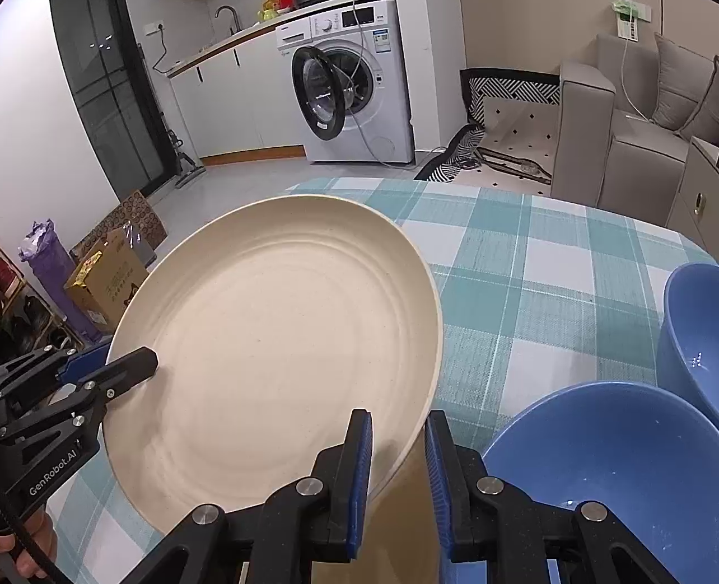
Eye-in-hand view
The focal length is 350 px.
Question: Calculate the distance from the point at (124, 479) to the point at (300, 378).
A: 28 cm
B: 11 cm
C: 18 cm
Answer: B

Question: What's the distance from my viewpoint to the point at (136, 397)?
A: 34 cm
B: 17 cm
Answer: B

Question: Estimate the camera's range to the point at (140, 451).
A: 26 cm
B: 14 cm
Answer: B

Question: Is the point at (300, 378) more in the foreground than the point at (430, 117)?
A: Yes
B: No
Answer: A

